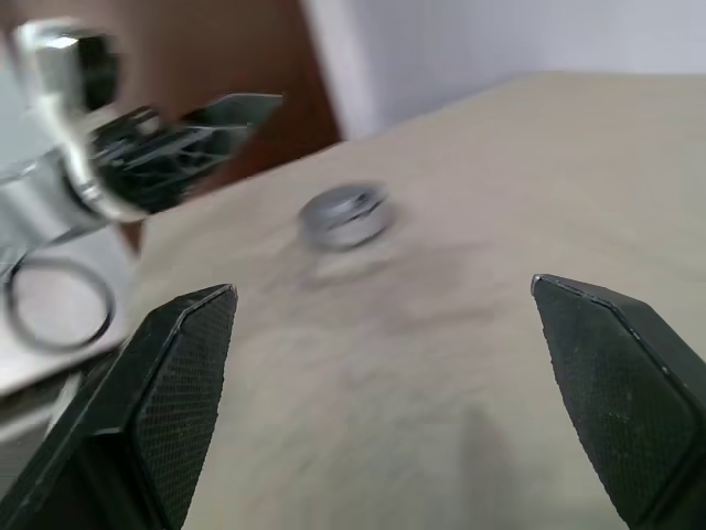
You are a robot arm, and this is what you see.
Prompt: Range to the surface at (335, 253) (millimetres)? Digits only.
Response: 428

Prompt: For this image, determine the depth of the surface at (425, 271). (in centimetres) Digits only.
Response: 35.6

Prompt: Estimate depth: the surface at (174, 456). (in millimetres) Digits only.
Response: 68

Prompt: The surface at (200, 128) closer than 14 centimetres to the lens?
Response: Nope.

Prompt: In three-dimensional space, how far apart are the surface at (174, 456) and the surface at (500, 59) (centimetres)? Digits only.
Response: 97.8

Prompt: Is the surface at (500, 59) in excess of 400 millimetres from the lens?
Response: Yep.

